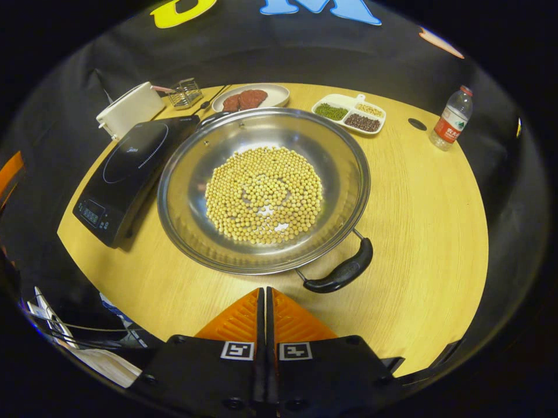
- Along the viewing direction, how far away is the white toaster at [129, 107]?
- 35.7cm.
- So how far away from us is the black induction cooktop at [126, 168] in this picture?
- 28.0cm.
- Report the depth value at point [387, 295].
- 19.0cm.
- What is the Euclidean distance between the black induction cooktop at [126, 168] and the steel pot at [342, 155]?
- 40.1cm.
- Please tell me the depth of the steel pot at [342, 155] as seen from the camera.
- 23.1cm.
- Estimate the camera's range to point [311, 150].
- 27.1cm.
